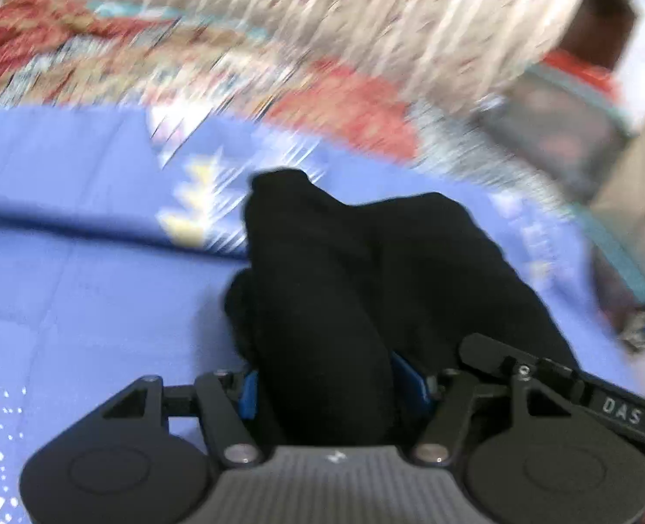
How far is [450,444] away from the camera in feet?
0.189

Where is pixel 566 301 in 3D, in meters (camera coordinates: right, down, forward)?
(0.487, 0.073, 0.509)

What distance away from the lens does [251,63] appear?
18.27 inches

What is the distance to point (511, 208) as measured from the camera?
0.524 meters

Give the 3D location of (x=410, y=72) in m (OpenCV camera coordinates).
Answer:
(0.317, -0.716, 1.027)

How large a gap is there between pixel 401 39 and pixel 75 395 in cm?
124.2

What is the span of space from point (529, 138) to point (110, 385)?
1.225 m

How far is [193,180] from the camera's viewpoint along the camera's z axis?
30.1 centimetres

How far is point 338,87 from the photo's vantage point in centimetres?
54.5

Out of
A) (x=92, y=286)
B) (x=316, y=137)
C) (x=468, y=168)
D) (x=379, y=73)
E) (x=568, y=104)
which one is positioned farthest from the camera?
(x=379, y=73)

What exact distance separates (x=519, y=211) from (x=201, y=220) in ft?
1.810

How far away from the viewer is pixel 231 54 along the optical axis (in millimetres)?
475

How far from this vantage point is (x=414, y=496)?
43 mm

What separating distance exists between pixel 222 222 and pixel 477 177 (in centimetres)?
44.8

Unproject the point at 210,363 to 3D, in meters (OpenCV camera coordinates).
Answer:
(-0.081, 0.071, 0.214)

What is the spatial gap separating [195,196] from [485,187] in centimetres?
46.8

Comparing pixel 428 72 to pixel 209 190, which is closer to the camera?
pixel 209 190

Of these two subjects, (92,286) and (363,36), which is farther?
(363,36)

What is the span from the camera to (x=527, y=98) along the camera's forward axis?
3.049 feet

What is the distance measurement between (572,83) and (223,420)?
1.277 meters

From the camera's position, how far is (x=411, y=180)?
42.3 cm

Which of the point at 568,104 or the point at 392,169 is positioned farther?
the point at 568,104

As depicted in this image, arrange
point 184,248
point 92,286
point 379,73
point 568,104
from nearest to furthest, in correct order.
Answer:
1. point 92,286
2. point 184,248
3. point 568,104
4. point 379,73
